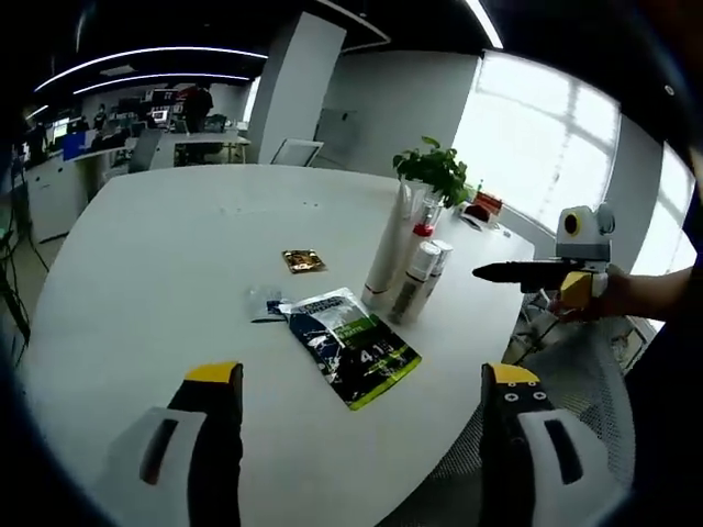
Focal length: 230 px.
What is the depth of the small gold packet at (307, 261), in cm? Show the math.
True size: about 6.5 cm
Endpoints: (286, 261), (322, 261)
Size in the image = 322 - 286 = 36 px
Depth = focal length * true size / size in the image = 230 * 6.5 / 36 = 41.5 cm
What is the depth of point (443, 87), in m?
2.056
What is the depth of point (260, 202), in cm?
58.0
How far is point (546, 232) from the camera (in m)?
1.681
